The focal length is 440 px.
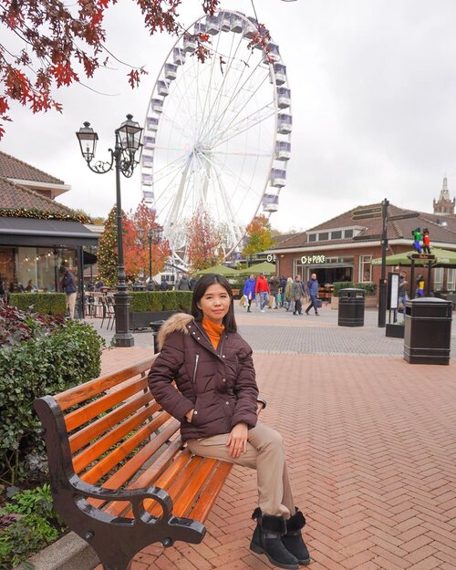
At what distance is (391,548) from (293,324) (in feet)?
41.7

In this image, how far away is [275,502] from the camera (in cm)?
228

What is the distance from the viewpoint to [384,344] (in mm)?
10516

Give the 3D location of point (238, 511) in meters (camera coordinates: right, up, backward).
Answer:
(0.07, -1.49, -2.88)

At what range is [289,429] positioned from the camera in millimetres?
4500

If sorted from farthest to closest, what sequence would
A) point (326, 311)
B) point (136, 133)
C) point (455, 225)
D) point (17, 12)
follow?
point (455, 225)
point (326, 311)
point (136, 133)
point (17, 12)

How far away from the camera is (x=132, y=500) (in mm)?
1758

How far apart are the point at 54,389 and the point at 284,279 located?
23.8m

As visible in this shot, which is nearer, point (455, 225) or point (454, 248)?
point (454, 248)

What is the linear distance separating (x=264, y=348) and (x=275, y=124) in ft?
56.3

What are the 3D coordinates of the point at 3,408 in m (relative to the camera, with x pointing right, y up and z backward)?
(-1.33, -0.73, -2.59)

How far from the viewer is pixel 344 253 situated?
30750 millimetres

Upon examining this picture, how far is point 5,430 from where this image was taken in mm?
2562

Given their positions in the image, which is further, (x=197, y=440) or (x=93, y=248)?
(x=93, y=248)

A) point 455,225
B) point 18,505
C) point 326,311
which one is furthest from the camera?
point 455,225

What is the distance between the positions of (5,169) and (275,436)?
2383cm

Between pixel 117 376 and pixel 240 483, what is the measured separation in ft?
4.55

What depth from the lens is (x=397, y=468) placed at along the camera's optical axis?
3578 millimetres

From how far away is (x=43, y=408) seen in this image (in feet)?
5.99

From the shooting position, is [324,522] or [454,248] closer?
[324,522]

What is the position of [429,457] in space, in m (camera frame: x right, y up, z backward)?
(1.74, -1.49, -3.80)

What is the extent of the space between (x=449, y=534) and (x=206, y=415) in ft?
5.46

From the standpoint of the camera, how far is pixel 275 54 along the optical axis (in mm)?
22469
